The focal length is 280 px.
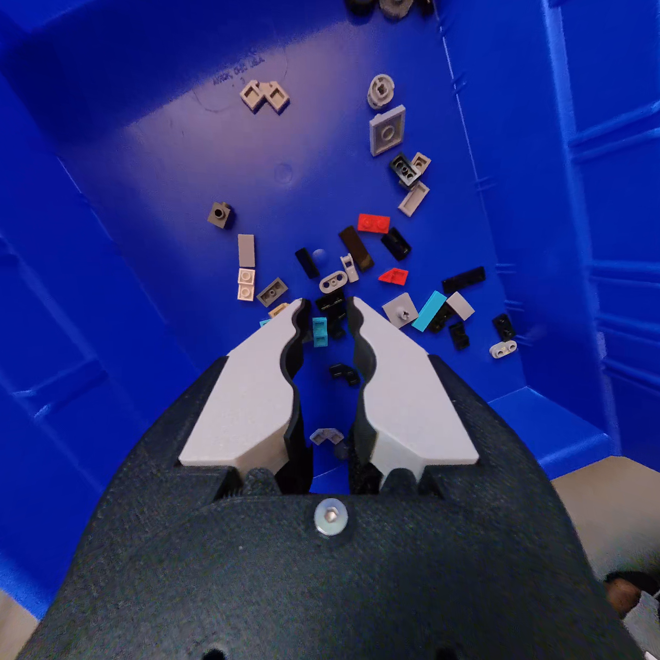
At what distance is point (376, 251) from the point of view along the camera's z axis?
0.492 ft

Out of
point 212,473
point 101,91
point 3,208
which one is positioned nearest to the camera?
point 212,473

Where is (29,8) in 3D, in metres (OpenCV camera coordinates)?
(-0.115, -0.123, 0.106)

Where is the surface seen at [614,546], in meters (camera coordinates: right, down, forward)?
(0.253, 0.192, 0.246)

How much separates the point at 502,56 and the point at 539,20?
1.7 cm

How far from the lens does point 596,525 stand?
0.236 metres

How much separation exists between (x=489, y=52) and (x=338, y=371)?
15.7 cm

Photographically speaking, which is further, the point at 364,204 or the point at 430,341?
the point at 430,341

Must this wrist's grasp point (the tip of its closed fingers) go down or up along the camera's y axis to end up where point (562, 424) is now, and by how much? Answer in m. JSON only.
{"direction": "down", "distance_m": 0.068}

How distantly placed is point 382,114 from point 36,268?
147 millimetres

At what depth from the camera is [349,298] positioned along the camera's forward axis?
14.1cm

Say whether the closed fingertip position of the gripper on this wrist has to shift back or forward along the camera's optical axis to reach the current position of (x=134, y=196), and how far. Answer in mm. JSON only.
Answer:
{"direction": "back", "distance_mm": 19}

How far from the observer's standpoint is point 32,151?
0.115m

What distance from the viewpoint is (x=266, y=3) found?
0.118 m

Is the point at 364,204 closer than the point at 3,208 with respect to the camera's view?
No

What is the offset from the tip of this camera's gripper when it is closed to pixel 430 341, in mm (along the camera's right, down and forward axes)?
(61, 23, 16)

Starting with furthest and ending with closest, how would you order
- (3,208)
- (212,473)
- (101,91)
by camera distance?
(101,91), (3,208), (212,473)

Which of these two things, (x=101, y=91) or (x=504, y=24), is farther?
(x=101, y=91)

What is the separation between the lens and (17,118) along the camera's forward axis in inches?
4.49

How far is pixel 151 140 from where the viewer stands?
0.128 metres

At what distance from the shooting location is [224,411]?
0.246ft

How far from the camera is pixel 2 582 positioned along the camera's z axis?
2.56 inches

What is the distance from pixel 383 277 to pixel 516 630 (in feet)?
0.435

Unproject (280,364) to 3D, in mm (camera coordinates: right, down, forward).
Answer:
(-16, 11, 90)

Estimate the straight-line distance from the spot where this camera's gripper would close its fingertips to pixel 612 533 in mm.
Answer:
324

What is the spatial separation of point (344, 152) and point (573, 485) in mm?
294

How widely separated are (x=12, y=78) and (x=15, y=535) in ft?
0.567
